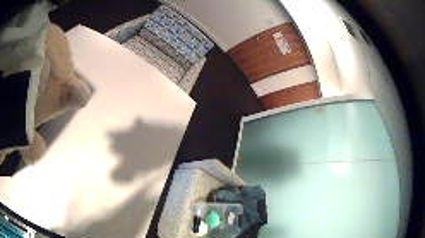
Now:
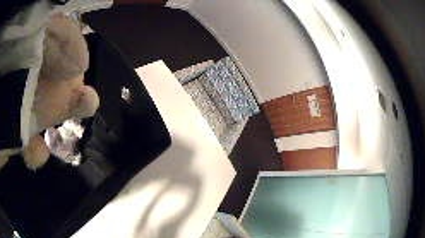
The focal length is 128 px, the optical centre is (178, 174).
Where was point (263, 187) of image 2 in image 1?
[248, 131]
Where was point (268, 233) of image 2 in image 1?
[265, 177]
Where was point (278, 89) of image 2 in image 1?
[238, 32]
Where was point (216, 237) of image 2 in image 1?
[205, 188]
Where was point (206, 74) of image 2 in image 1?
[146, 27]
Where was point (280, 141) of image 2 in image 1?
[256, 84]
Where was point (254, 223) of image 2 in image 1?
[248, 169]
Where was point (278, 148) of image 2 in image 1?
[255, 91]
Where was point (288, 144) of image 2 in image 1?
[265, 86]
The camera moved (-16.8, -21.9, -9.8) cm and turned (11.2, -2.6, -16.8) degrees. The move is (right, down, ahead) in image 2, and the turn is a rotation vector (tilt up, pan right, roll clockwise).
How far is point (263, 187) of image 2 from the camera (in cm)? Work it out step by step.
Match in image 1: (248, 131)
Lens distortion: too large to triangulate
Depth ≈ 245.7 cm
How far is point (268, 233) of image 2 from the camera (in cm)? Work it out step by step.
Match in image 1: (265, 177)
Lens distortion: too large to triangulate
Depth ≈ 171.6 cm
